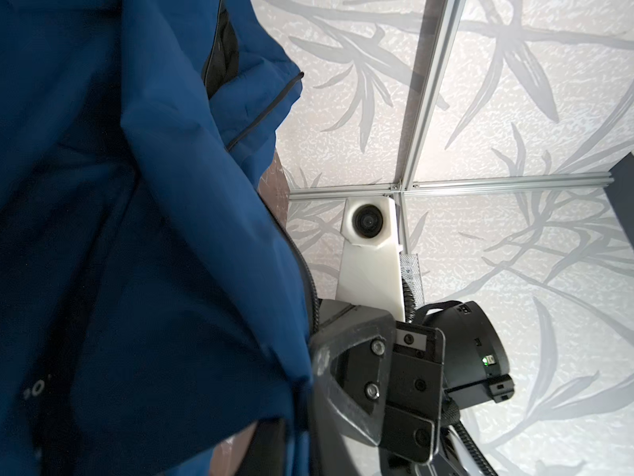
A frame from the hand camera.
| the spot at (438, 400) distance from lens | 153 mm |
| the spot at (281, 422)/the spot at (305, 42) farther from lens | the spot at (305, 42) |
| the spot at (371, 55) or the spot at (575, 174) farther away | the spot at (575, 174) |
| 3D dist the spot at (281, 422) to the spot at (507, 415) | 804 mm |
